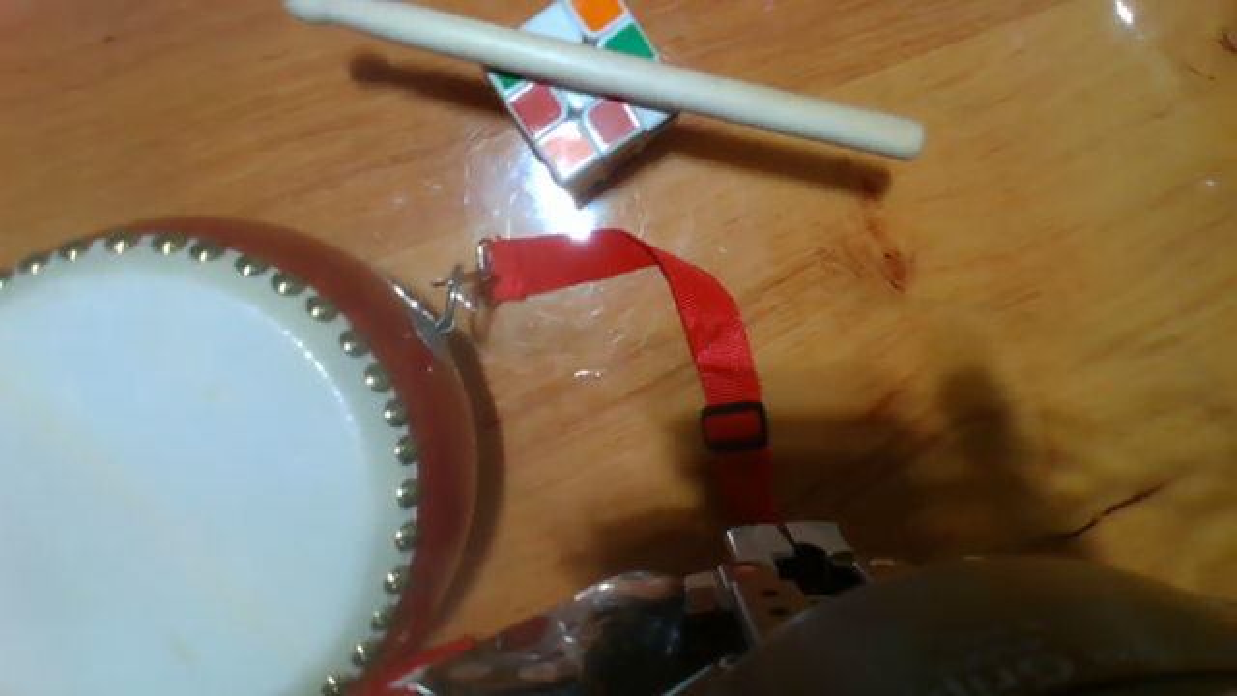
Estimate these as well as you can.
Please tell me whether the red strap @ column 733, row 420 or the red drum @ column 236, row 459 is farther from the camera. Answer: The red strap.
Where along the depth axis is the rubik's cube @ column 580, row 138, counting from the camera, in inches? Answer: ~12.4 inches.
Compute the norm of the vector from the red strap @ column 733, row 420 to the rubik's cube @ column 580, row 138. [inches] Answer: ~5.2 inches.
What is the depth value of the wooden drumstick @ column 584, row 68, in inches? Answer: ~12.0 inches.
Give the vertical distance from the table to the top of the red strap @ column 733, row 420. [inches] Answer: ~0.7 inches.
